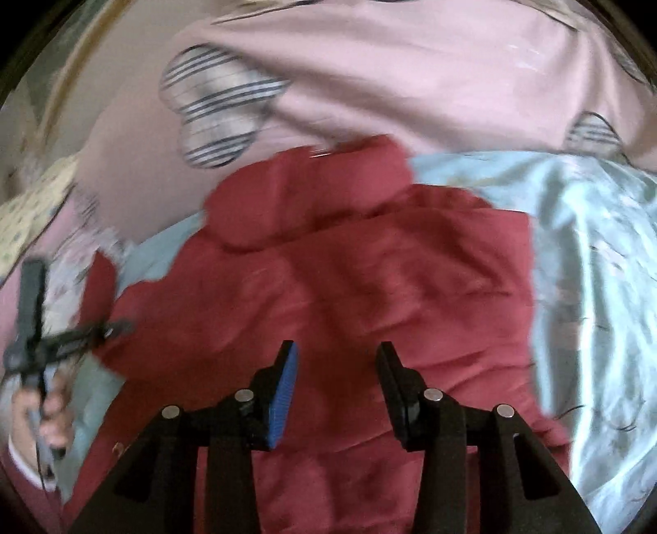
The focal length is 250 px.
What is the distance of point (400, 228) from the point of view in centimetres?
18.5

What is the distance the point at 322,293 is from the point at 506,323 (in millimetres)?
131

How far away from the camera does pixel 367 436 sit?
0.124m

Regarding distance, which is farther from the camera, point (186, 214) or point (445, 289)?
point (186, 214)

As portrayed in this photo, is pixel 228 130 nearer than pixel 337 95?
No

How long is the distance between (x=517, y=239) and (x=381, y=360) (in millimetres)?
141

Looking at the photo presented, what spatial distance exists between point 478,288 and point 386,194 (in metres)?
0.135

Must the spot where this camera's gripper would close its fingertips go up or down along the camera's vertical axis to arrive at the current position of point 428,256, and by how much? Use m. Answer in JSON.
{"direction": "up", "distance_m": 0.052}

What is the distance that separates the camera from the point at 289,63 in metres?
0.219

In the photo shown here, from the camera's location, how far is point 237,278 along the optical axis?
0.721 feet

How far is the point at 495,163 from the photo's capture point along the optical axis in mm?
248

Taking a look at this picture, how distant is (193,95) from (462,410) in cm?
42.1

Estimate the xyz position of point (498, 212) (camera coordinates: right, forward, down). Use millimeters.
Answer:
(131, 163, -53)

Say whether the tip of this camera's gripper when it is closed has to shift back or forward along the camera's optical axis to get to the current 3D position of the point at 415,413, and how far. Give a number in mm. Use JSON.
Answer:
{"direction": "back", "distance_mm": 58}

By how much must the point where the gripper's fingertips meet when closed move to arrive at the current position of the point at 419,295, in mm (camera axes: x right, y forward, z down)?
(56, 29, -26)

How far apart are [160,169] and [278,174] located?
0.260 metres

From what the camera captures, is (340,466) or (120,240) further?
(120,240)

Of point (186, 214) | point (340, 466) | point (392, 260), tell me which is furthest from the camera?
point (186, 214)

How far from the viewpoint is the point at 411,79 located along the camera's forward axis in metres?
0.217

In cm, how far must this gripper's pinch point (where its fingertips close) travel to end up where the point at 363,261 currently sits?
7.5

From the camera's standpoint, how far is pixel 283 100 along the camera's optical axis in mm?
257

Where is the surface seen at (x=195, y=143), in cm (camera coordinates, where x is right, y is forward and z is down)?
(-20.6, 30.2, -20.4)

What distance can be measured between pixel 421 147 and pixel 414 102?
0.065 meters

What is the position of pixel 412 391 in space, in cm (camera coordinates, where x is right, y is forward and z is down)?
(2.8, 7.9, 3.9)

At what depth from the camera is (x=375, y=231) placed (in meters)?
0.193

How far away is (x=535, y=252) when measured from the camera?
18.9 centimetres

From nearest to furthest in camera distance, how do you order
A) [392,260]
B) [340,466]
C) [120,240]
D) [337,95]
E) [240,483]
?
[240,483], [340,466], [392,260], [337,95], [120,240]
